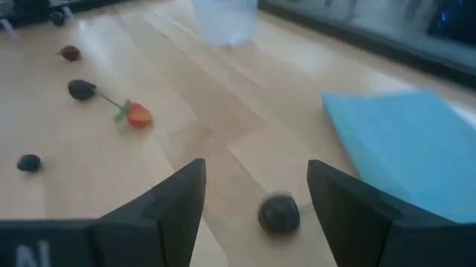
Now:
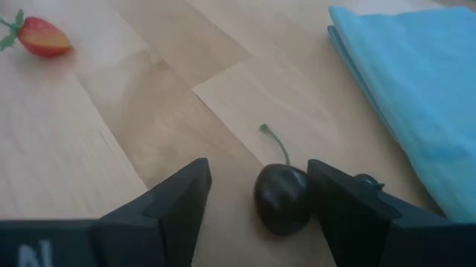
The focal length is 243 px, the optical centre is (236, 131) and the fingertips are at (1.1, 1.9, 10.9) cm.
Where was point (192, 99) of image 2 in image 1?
[227, 153]
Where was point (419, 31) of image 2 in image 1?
[388, 109]
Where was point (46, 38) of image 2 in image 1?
[140, 115]
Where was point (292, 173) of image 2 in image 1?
[288, 201]
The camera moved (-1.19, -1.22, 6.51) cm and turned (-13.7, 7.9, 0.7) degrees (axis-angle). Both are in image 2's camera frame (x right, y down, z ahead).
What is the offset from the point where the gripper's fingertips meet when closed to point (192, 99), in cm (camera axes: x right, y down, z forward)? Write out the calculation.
In image 1: (227, 153)
Lens distortion: small
Corrected for the turn = (227, 153) rotated by (13.7, -7.9, -0.7) degrees = (193, 95)
Shift in y = 95 - 99 = -4 px, too small to triangulate
Estimated depth ≈ 13.0 cm
Right of the camera = (x - centre x) * depth / focal length = (192 - 236) * 13.0 / 243 = -2.4 cm
Down from the camera = (y - centre y) * depth / focal length = (99 - 131) * 13.0 / 243 = -1.7 cm
From the fingertips = (right, down, depth) - fingertips = (-2.4, -1.7, 13.0) - (1.1, 1.9, 10.9) = (-3.5, -3.6, 2.1) cm
Between the fingers? no
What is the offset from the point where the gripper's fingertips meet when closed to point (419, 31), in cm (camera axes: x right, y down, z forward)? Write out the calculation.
In image 1: (388, 109)
Lens distortion: small
Corrected for the turn = (388, 109) rotated by (13.7, -7.9, -0.7) degrees = (350, 50)
Shift in x = 350 - 419 = -69 px
Pixels from centre = 350 - 236 = 114 px
Depth = (focal length * move right - pixels from centre * move ahead) / shift = (243 * (-1.19) - 114 * 6.51) / (-69) = (-289.17 - 742.14) / (-69) = -1031.31 / (-69) = 14.9 cm
Right of the camera = (x - centre x) * depth / focal length = (419 - 236) * 14.9 / 243 = 11.2 cm
Down from the camera = (y - centre y) * depth / focal length = (31 - 131) * 14.9 / 243 = -6.1 cm
From the fingertips = (right, down, depth) - fingertips = (11.2, -6.1, 14.9) - (1.1, 1.9, 10.9) = (10.1, -8.0, 4.0) cm
Between the fingers? no
